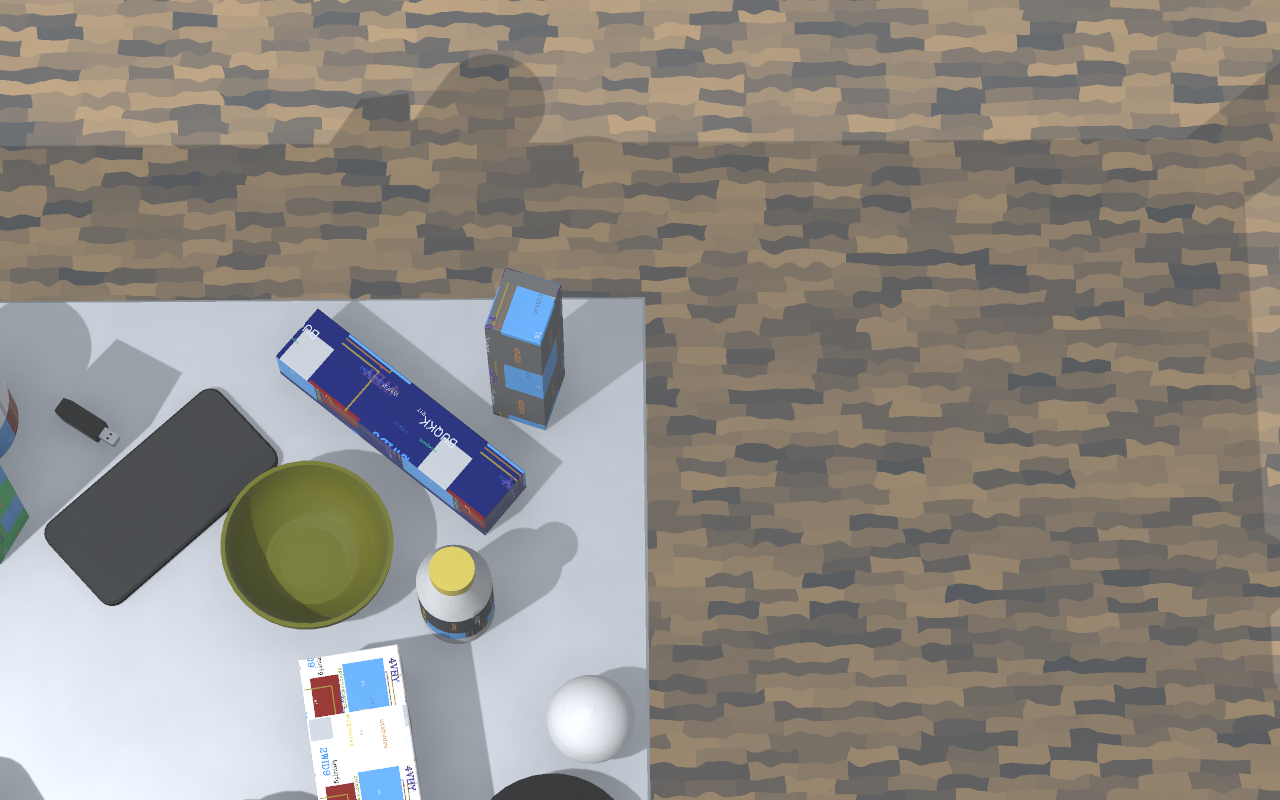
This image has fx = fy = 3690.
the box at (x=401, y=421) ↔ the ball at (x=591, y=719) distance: 0.25 m.
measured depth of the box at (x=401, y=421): 2.50 m.
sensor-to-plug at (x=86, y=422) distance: 2.52 m.
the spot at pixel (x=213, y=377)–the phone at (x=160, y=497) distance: 0.09 m.
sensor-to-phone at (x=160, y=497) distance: 2.51 m.
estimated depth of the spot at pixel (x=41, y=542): 2.51 m.
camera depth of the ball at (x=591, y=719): 2.42 m.
